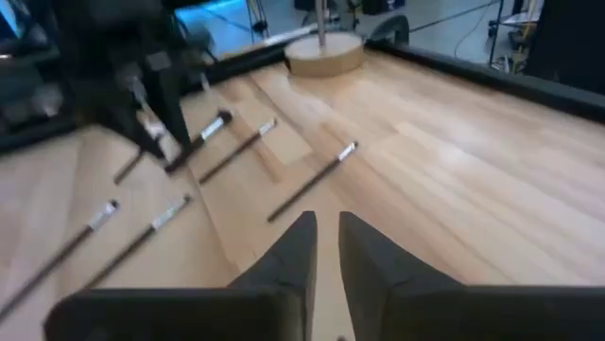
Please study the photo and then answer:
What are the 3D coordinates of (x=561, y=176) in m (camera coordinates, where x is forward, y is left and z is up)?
(0.270, -0.232, -0.005)

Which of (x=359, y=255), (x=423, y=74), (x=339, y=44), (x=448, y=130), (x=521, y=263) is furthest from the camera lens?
(x=339, y=44)

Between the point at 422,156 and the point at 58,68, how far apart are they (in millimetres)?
322

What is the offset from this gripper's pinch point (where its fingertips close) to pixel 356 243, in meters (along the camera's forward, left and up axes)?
(-0.027, -0.005, -0.001)

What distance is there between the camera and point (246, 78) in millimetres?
565

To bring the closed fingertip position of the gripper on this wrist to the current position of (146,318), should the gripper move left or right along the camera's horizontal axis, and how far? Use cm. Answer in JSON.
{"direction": "left", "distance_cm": 2.8}

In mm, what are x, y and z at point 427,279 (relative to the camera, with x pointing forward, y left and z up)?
(61, -26, -22)

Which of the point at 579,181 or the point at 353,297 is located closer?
the point at 353,297

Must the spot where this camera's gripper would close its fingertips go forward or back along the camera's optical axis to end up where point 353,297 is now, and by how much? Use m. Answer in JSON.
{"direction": "back", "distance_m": 0.023}

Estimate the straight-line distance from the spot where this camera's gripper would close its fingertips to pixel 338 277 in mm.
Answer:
132

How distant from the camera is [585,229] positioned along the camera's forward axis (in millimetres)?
226

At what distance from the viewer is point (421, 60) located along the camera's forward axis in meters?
0.489

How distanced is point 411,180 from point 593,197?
0.140 m

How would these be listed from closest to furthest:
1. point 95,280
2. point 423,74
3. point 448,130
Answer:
point 95,280
point 448,130
point 423,74

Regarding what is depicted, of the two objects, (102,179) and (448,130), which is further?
(102,179)

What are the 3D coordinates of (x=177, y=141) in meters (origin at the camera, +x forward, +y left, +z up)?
(0.273, 0.109, 0.027)

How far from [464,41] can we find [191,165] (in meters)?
3.168

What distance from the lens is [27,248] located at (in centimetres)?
29.8

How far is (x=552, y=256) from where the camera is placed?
21.3 centimetres

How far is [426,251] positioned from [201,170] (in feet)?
0.828

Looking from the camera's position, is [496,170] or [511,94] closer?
[496,170]

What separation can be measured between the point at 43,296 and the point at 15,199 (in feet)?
0.624

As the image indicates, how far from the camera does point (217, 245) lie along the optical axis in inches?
10.50

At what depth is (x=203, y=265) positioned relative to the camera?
252 mm

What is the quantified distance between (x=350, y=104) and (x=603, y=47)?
2.203m

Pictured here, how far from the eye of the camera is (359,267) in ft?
0.264

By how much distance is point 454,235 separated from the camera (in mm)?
239
